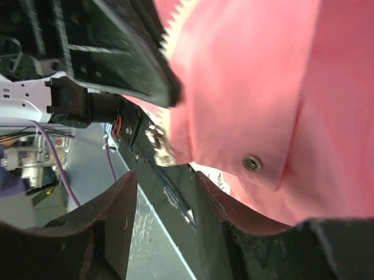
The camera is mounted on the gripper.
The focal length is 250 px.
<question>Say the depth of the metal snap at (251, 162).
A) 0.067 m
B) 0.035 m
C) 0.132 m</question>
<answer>C</answer>
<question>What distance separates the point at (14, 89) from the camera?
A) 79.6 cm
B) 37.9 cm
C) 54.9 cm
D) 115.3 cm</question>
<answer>B</answer>
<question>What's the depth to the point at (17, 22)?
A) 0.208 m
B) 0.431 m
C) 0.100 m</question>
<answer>A</answer>
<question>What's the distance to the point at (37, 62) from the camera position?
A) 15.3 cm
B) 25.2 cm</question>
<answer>A</answer>
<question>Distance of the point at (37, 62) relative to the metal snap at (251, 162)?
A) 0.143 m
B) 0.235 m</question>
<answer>A</answer>
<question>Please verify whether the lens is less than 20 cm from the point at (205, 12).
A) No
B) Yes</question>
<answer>B</answer>
